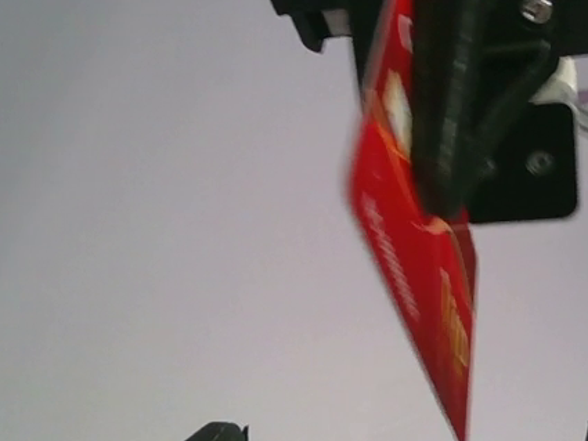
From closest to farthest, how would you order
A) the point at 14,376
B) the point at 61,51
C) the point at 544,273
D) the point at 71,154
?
1. the point at 14,376
2. the point at 71,154
3. the point at 61,51
4. the point at 544,273

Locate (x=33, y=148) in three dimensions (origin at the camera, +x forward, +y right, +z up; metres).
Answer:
(0.588, -0.227, 0.064)

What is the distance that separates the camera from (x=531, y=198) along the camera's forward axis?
0.578 feet

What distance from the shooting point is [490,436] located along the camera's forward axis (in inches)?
23.55

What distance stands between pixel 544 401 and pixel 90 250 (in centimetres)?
49.8

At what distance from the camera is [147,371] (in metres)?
0.54

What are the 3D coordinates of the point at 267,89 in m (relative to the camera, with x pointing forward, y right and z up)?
(0.688, -0.025, 0.147)

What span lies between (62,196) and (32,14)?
197 millimetres

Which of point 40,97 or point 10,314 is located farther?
point 40,97

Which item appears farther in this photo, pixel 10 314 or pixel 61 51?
pixel 61 51

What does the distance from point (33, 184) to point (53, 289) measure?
99 mm

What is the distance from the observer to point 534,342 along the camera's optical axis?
0.66 meters

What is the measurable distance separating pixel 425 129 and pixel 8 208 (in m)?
0.54

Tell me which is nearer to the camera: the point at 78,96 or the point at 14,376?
the point at 14,376

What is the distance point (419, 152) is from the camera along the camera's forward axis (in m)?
0.09

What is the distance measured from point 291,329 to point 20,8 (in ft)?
1.34

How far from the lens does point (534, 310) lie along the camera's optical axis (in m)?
0.68

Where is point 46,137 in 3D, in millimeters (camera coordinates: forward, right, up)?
(595, -220, 75)

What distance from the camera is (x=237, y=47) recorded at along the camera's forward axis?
0.70 m

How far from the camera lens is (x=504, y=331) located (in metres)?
0.65

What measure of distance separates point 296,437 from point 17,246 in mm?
290

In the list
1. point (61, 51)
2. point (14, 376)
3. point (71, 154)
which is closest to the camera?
point (14, 376)

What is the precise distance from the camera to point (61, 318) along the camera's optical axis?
1.756 ft
